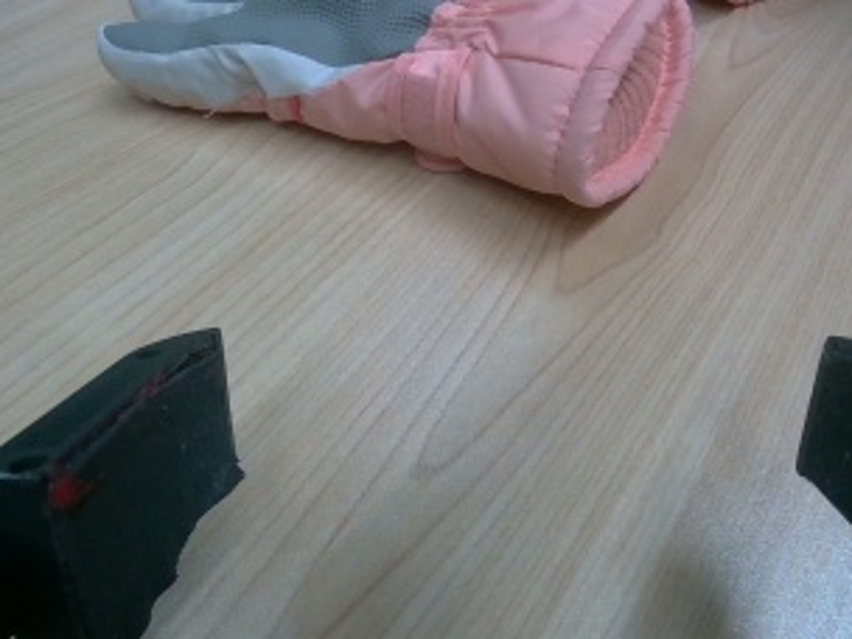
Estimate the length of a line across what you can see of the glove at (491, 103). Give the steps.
Physical size ≈ 17.3 cm
Edges: (161, 103), (679, 103)
Apparent size = 679 - 161 = 518 px
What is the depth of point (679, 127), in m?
0.197
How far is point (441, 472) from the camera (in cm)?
12.5
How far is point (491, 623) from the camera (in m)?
0.107
